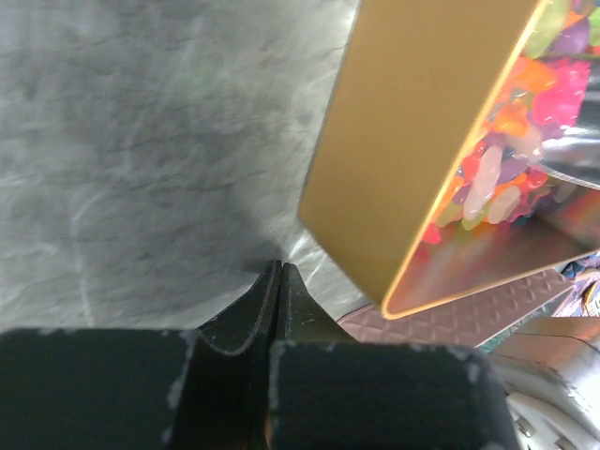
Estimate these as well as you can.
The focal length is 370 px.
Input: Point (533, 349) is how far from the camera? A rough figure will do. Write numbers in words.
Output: ten centimetres
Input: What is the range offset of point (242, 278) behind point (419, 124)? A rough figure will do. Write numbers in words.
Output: six centimetres
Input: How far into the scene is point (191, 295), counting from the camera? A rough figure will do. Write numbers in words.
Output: fourteen centimetres
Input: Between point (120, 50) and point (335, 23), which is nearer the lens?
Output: point (120, 50)
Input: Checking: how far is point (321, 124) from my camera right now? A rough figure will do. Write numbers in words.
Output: twelve centimetres
